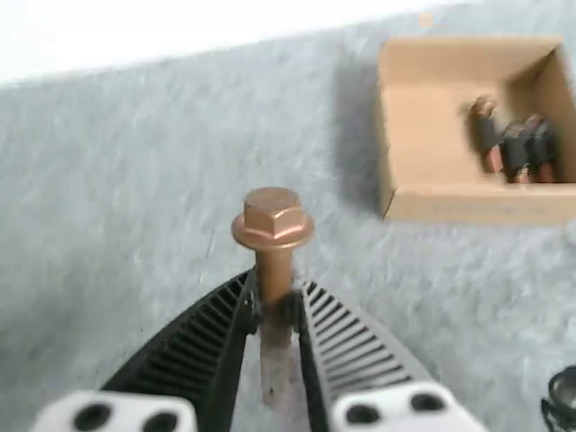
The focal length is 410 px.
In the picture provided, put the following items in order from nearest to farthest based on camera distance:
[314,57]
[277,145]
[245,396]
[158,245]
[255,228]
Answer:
[255,228] → [245,396] → [158,245] → [277,145] → [314,57]

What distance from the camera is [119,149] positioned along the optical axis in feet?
1.292

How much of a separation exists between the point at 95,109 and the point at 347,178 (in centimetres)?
26.7

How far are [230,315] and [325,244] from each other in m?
0.234

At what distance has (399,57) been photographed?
1.225 ft

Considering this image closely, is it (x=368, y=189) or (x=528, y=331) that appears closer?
(x=528, y=331)

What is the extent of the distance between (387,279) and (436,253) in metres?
0.047

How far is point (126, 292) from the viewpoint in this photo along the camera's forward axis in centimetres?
32.5

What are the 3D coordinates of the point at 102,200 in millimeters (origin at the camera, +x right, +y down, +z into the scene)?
(-166, -14, 368)

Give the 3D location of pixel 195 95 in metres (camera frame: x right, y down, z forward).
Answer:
(-0.095, -0.124, 0.420)

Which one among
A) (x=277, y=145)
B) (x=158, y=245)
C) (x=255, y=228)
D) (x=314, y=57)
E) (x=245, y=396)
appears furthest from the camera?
(x=314, y=57)

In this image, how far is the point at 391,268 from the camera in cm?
32.3

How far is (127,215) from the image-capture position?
1.179 feet

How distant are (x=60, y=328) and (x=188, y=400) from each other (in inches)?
11.36

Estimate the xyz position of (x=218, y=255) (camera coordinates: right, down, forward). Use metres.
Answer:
(-0.057, 0.033, 0.336)

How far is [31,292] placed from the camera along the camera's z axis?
0.331 m

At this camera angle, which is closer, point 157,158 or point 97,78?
point 157,158

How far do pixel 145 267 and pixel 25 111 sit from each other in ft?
0.767

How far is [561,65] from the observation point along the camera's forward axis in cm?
35.4

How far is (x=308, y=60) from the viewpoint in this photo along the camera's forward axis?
0.434 m

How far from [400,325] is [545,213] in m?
0.144

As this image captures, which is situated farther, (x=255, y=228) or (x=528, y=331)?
(x=528, y=331)

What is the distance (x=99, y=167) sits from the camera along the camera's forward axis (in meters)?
0.386
